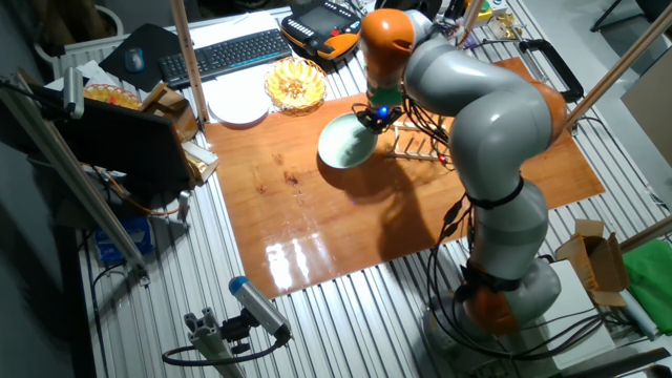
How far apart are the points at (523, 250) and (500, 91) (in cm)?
29.7
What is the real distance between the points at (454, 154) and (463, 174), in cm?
4.0
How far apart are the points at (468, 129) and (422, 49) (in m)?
0.246
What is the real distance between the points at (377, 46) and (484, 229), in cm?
45.9
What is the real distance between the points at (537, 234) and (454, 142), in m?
0.244
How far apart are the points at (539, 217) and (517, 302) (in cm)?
18.2
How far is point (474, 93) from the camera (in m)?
0.899
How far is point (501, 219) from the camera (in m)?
0.872
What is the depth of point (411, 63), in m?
0.963
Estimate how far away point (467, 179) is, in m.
0.839
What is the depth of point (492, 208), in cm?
86.2
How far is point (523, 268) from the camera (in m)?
0.908
